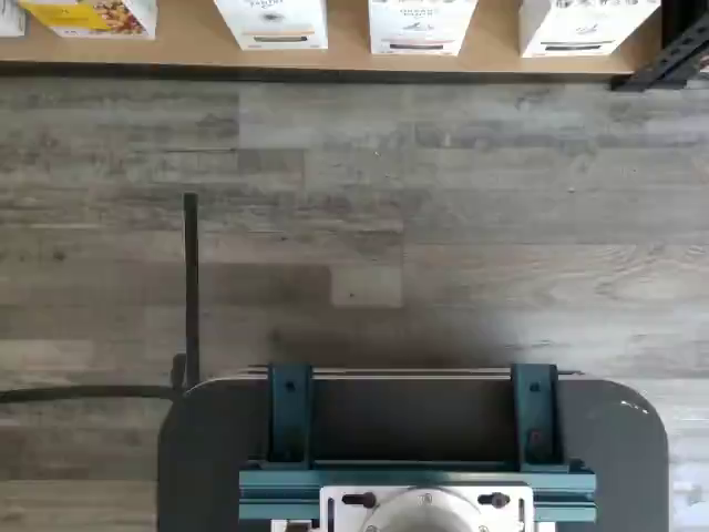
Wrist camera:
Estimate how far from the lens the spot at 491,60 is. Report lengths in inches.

36.3 inches

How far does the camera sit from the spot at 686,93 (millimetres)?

988 millimetres

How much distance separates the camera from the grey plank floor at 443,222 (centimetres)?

98.6 centimetres

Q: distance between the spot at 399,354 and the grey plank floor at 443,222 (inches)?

8.1 inches

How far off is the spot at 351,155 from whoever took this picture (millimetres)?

992 millimetres

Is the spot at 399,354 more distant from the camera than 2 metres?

No

